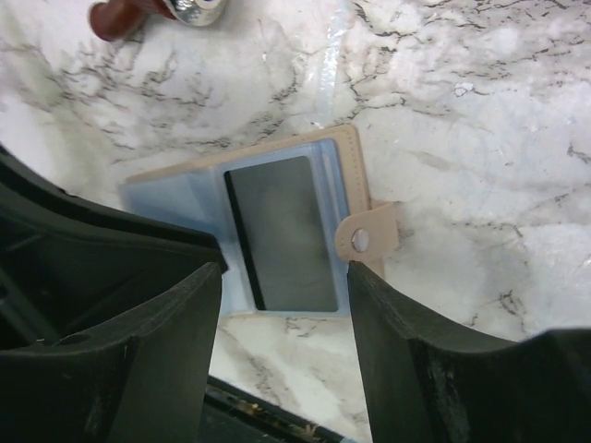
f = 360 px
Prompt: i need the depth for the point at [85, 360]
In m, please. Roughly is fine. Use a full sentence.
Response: Along the camera's viewing axis, the point at [85, 360] is 0.05 m out.

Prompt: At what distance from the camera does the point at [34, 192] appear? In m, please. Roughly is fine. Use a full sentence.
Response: The scene depth at the point at [34, 192] is 0.16 m.

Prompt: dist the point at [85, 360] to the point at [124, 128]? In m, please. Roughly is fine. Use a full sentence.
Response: The direct distance between the point at [85, 360] and the point at [124, 128] works out to 0.22 m.

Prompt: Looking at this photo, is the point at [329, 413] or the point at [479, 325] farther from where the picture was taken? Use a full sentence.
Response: Between the point at [479, 325] and the point at [329, 413], the one that lies farther from the camera is the point at [329, 413].

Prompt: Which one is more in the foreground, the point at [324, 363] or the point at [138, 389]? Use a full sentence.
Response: The point at [324, 363] and the point at [138, 389] differ in depth, and the closer of them is the point at [138, 389].

